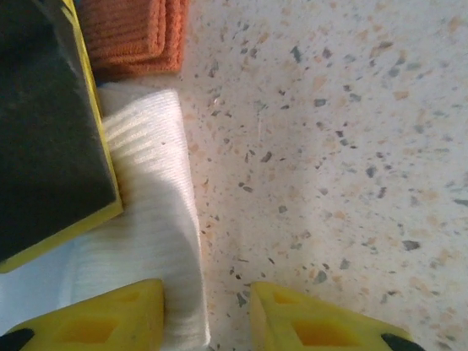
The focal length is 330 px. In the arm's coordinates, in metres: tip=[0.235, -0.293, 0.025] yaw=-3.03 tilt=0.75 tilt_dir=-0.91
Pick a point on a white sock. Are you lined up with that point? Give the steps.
White sock: pixel (159, 229)
Going straight down, the gripper lands at: (225, 290)
Error right in the picture ≈ -0.015 m
Error up in the picture ≈ 0.020 m
Picture right, in the arm's axes = (cos(yaw), sin(yaw)) = (cos(-3.03), sin(-3.03)) = (-0.994, -0.111)
Picture up, in the arm's axes = (-sin(yaw), cos(yaw)) = (0.111, -0.994)
Move = error right · picture right + error up · picture up = -0.015 · (-0.994, -0.111) + 0.020 · (0.111, -0.994) = (0.017, -0.018) m
Target = tip + move = (0.235, -0.293) + (0.017, -0.018) = (0.252, -0.311) m
Distance to move = √(0.017² + (-0.018)²) = 0.025 m
Lined up (within 0.02 m)? 0.025 ≥ 0.02, so no
